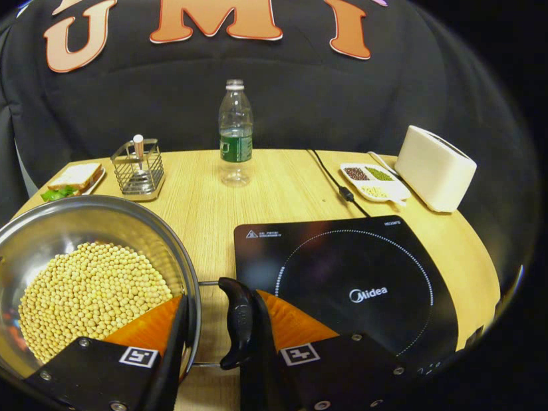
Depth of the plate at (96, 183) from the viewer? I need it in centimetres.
About 35.3cm from the camera.
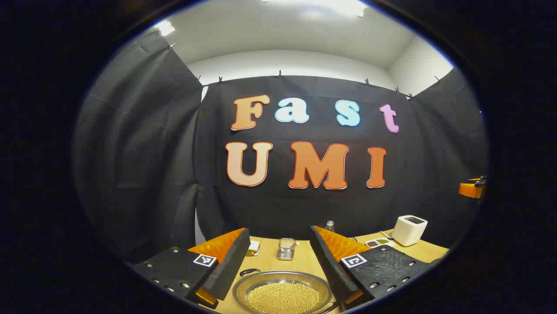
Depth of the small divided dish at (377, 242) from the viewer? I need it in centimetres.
About 50.3cm from the camera.
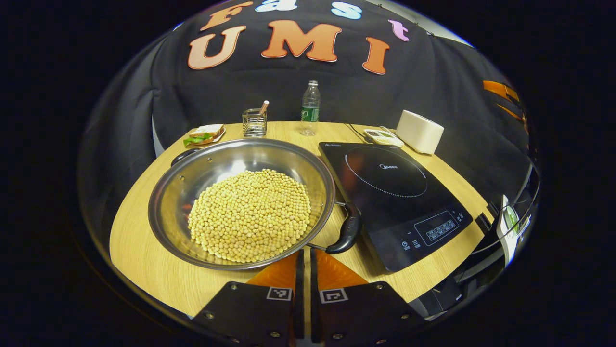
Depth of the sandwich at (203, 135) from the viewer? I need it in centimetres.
About 41.9cm from the camera.
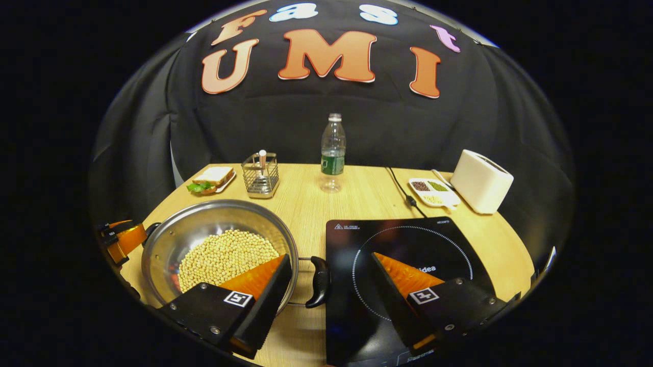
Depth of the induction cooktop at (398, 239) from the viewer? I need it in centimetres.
About 24.3cm from the camera.
